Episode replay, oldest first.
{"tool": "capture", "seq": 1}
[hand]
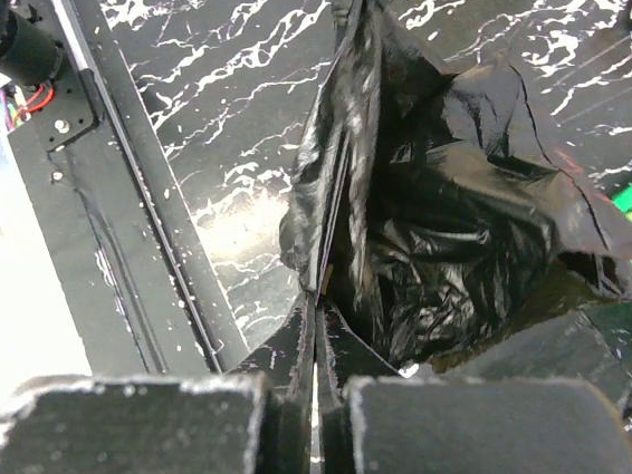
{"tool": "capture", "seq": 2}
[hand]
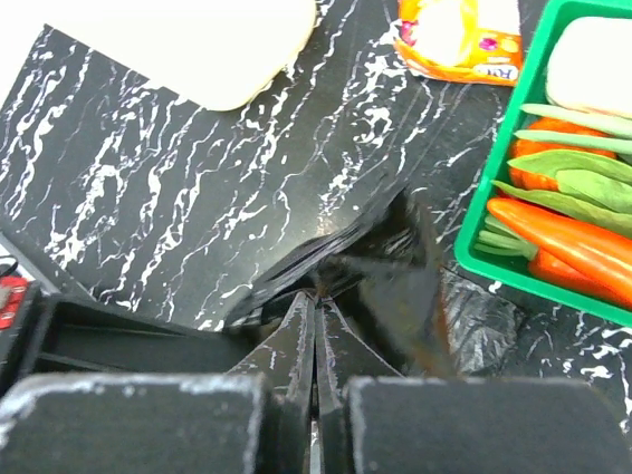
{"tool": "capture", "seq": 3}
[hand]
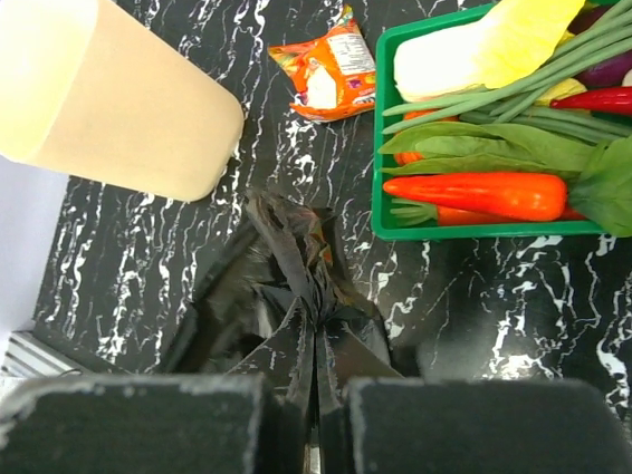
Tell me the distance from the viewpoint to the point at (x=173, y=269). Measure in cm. 69.6
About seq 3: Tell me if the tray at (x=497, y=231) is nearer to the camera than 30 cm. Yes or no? no
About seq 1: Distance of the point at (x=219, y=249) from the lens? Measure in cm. 43.5
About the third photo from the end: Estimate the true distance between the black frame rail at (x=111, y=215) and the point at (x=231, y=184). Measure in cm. 13.7
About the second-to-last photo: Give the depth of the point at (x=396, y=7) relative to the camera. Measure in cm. 47.2
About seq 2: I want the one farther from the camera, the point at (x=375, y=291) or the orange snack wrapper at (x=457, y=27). orange snack wrapper at (x=457, y=27)
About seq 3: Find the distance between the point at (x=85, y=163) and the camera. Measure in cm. 49.4
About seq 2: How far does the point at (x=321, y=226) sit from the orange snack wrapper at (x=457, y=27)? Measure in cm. 23.5
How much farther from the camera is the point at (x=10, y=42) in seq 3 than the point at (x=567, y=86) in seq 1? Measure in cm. 16.0
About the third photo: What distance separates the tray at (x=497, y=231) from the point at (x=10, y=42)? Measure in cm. 61.1
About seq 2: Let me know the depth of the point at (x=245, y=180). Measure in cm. 51.7
